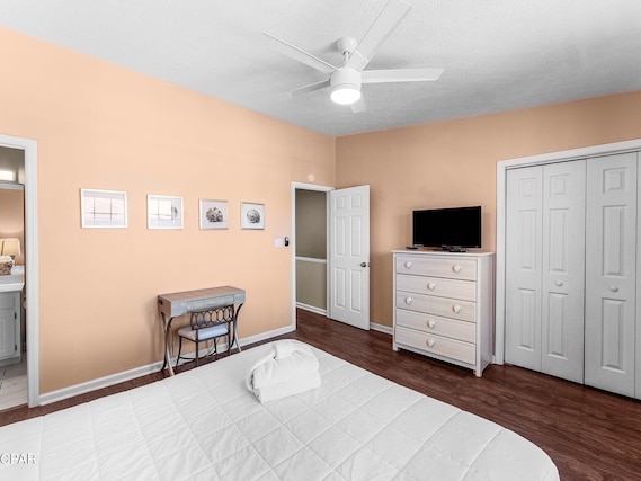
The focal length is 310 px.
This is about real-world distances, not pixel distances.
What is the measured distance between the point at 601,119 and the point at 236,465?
12.2ft

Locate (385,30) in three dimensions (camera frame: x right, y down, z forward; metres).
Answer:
(0.35, -1.11, 1.64)

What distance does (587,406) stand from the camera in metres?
2.48

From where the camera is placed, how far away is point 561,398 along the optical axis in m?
2.60

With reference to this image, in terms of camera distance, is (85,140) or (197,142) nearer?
(85,140)

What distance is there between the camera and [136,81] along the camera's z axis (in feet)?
8.88

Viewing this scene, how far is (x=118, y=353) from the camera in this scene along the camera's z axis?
8.78 feet

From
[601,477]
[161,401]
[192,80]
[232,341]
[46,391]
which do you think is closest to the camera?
[161,401]

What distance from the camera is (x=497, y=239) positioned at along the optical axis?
3.26 metres

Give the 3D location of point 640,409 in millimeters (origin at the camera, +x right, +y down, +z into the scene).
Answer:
(2502, 1324, 2448)

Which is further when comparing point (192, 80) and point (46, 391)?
point (192, 80)

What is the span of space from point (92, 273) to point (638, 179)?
459 centimetres

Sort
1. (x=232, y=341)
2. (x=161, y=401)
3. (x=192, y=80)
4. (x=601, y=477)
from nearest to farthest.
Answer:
(x=161, y=401), (x=601, y=477), (x=192, y=80), (x=232, y=341)

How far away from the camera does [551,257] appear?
118 inches

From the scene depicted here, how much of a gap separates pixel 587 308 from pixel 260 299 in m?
3.29

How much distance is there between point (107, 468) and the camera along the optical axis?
104cm

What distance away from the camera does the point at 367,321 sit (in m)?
4.24

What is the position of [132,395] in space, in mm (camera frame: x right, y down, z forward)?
(-914, 755, 1474)

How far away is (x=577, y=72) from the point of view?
95.4 inches

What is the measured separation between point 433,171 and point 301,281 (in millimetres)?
2887

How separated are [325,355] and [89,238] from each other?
7.04 feet

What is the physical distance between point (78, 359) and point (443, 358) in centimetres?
333
